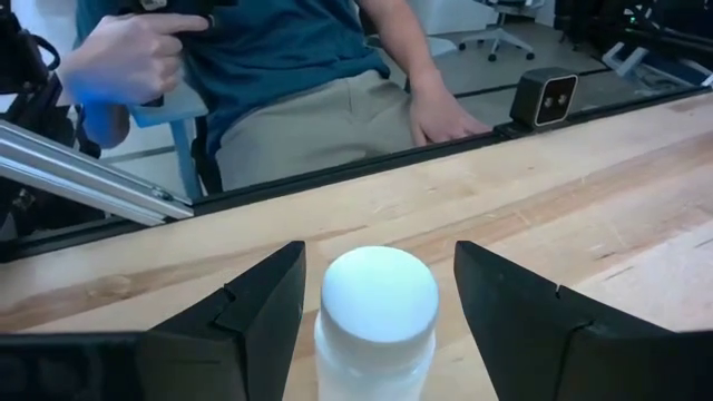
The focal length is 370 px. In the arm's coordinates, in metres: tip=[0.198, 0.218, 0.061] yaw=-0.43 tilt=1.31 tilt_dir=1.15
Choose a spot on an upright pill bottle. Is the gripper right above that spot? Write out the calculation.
Upright pill bottle: at (377, 314)
Where the gripper would land: (387, 270)
Offset right in the image ≈ -0.004 m
Offset up in the image ≈ -0.016 m
Image right, in the arm's axes = (cos(yaw), sin(yaw)) = (cos(-0.43), sin(-0.43)) = (0.909, -0.417)
Image up, in the arm's axes = (-sin(yaw), cos(yaw)) = (0.417, 0.909)
Move = offset right × image right + offset up × image up = -0.004 × (0.909, -0.417) + (-0.016) × (0.417, 0.909) = (-0.010, -0.013) m
New position = tip + move = (0.198, 0.218) + (-0.010, -0.013) = (0.188, 0.205) m
Distance to move = √((-0.010)² + (-0.013)²) = 0.016 m
Lined up (within 0.02 m)? 0.016 < 0.02, so yes
